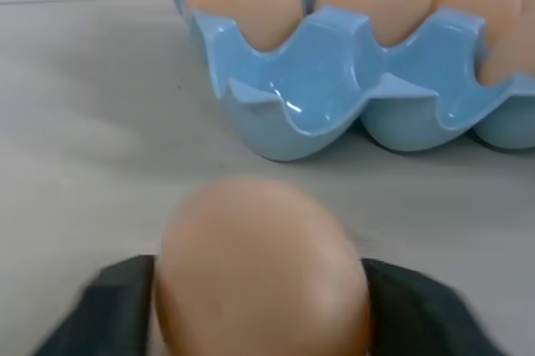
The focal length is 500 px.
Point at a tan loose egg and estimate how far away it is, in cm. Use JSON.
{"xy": [260, 298], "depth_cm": 8.4}
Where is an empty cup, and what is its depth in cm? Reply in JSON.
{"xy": [304, 108], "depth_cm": 15.4}
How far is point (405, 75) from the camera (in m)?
0.176
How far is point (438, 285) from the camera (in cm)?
8.4
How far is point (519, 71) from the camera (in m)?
0.162
